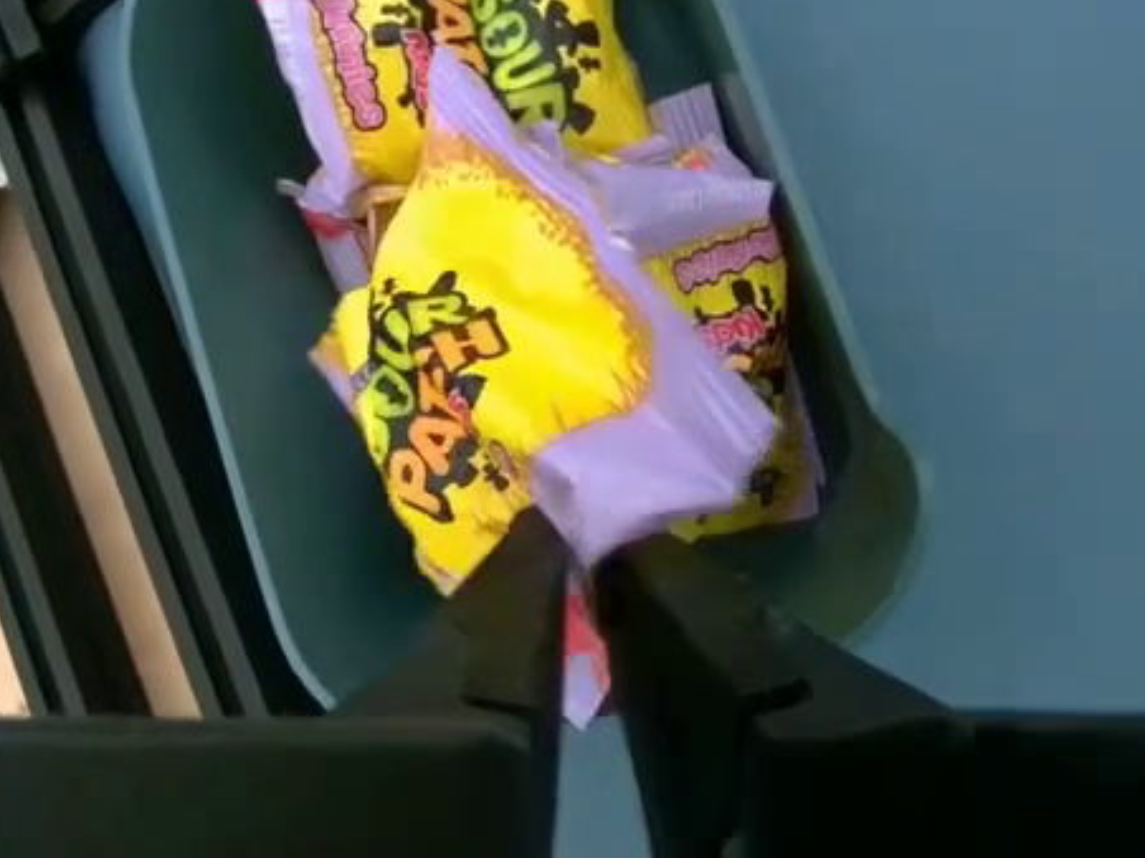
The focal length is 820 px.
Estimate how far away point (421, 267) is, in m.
0.121
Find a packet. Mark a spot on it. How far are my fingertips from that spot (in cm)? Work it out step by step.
Where the fingertips would meet: pixel (571, 553), depth ≈ 11.0 cm
Packet: pixel (363, 6), depth ≈ 13.4 cm
Forward = object depth - fingertip depth = 13.4 - 11.0 = 2.4 cm
Right of the fingertips ≈ -3.2 cm
Down from the fingertips ≈ -8.5 cm
Straight-line distance = √(forward² + right² + down²) = √(2.4² + (-3.2)² + (-8.5)²) = 9.4 cm
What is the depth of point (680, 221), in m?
0.125
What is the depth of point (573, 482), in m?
0.099
